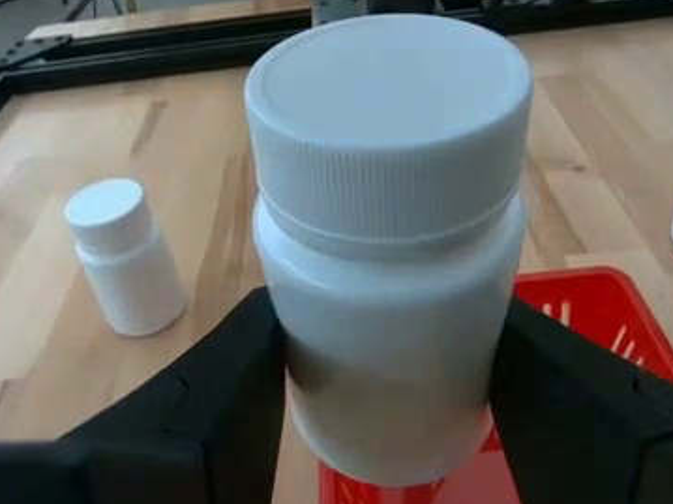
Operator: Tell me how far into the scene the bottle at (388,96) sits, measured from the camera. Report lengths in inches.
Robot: Maybe 3 inches.
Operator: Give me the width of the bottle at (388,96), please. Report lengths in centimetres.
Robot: Roughly 3 centimetres.
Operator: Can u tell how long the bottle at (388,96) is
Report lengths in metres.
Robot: Roughly 0.07 metres at its longest.
